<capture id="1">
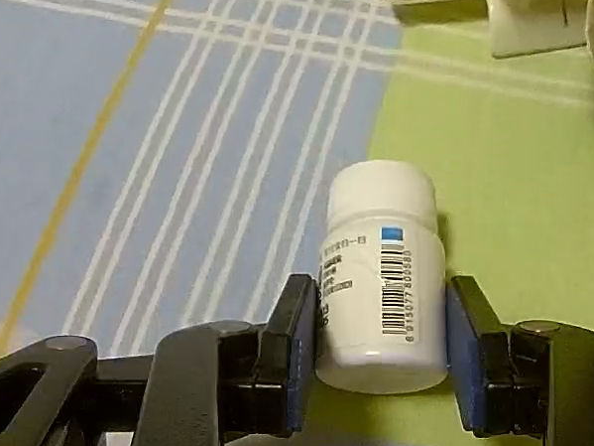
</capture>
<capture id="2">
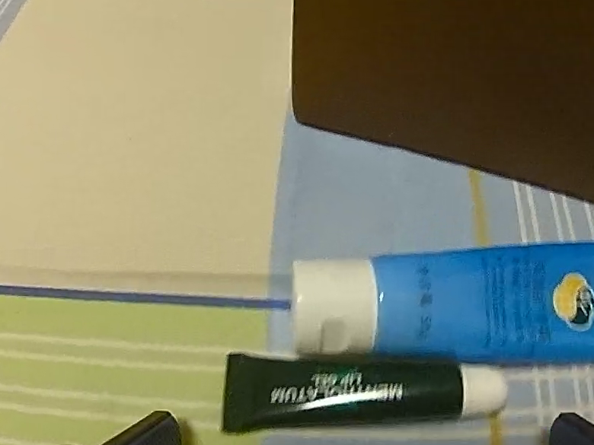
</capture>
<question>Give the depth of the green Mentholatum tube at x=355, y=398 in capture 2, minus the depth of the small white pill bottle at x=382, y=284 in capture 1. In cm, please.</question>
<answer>2.6 cm</answer>
